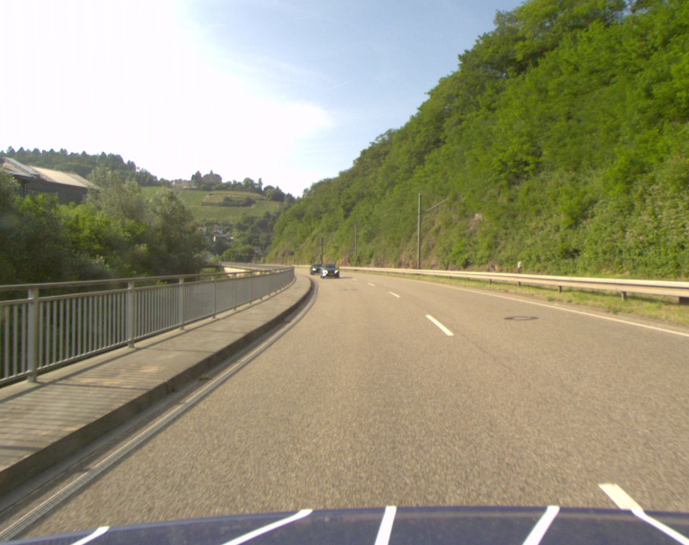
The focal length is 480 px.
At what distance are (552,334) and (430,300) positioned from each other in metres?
9.46

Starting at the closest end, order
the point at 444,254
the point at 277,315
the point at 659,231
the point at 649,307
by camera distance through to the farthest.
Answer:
the point at 649,307
the point at 277,315
the point at 659,231
the point at 444,254

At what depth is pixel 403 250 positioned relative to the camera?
77.5 metres

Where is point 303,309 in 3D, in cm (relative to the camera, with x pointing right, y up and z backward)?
(-144, -142, -1881)

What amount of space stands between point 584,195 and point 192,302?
2778cm

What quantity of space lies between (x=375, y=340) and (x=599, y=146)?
32031 millimetres

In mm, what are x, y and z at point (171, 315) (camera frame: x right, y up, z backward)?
(-3491, -884, -10380)

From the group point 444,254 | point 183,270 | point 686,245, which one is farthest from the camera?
point 183,270

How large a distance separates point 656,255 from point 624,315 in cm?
1389

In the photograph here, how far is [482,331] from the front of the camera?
1047 centimetres

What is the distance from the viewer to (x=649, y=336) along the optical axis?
8488mm

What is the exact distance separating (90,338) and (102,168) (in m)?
64.6

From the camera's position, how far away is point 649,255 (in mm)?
22440

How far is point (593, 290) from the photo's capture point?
1424 cm

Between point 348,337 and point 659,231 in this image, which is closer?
point 348,337

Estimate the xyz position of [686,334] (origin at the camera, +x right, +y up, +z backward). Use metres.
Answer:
(6.40, -1.15, -8.33)

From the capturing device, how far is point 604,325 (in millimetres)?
10156

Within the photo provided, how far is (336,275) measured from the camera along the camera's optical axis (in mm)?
52205

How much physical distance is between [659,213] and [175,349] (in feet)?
78.1

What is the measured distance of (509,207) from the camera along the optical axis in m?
43.6

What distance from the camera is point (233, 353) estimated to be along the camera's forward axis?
9.33m

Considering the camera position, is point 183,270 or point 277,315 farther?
point 183,270

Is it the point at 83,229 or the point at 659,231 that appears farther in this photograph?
the point at 83,229
